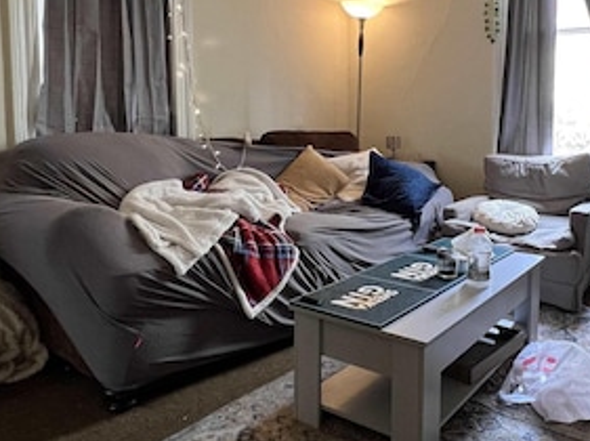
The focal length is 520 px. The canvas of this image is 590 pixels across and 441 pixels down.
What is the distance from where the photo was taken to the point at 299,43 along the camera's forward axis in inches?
157

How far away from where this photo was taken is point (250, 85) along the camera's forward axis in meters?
3.71

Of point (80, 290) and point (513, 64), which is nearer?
point (80, 290)

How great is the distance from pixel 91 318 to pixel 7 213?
2.03ft

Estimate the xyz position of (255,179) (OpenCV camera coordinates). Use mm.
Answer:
(-186, -252, 3016)

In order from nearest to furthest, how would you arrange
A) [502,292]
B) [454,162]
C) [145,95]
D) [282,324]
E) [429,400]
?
[429,400] < [502,292] < [282,324] < [145,95] < [454,162]

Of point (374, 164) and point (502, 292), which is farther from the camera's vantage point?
point (374, 164)

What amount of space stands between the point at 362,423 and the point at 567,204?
2.11m

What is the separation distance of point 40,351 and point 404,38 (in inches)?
125

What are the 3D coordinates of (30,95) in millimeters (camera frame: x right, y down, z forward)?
(-1263, -648, 2791)

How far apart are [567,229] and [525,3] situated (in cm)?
171

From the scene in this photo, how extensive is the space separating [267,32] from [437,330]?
2803mm

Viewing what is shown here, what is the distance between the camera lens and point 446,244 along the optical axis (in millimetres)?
2200

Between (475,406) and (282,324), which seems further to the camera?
(282,324)

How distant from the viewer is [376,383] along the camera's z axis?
1989mm

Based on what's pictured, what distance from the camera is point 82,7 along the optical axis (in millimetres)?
2860

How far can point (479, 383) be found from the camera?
6.23ft

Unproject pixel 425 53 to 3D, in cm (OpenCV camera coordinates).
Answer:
(107, -135, 392)

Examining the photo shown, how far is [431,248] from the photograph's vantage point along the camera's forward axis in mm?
2330

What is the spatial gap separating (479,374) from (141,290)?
124 centimetres

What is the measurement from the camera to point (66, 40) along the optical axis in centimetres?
284

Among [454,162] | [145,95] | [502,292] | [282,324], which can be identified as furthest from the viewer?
[454,162]

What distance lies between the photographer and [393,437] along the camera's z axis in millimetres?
1673
